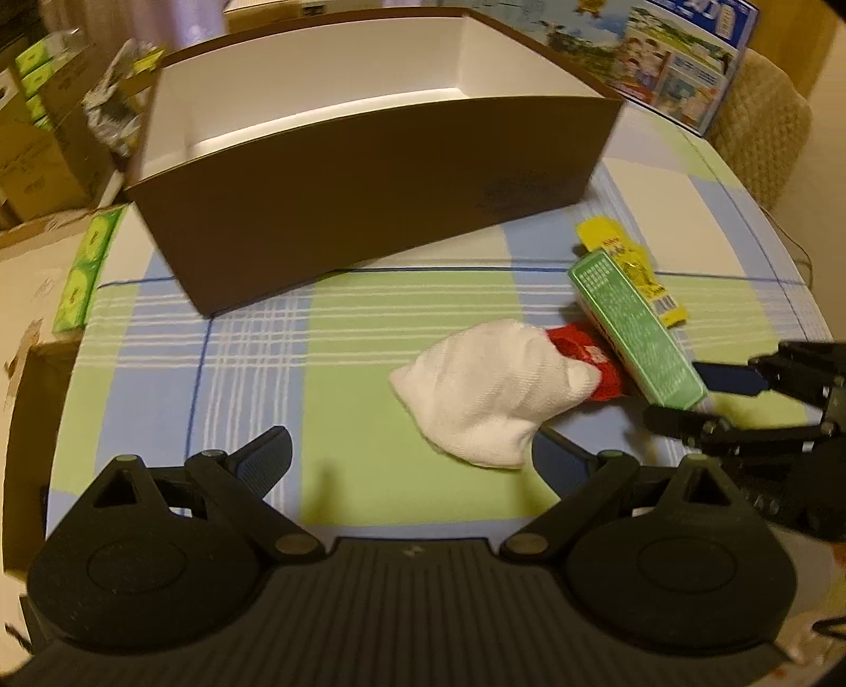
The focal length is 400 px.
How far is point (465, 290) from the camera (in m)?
0.275
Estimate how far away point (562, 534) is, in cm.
6.2
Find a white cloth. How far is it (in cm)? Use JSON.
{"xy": [480, 392], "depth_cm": 19.4}
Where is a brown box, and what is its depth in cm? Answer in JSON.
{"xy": [412, 127], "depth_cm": 19.5}
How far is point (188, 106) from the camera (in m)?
0.306
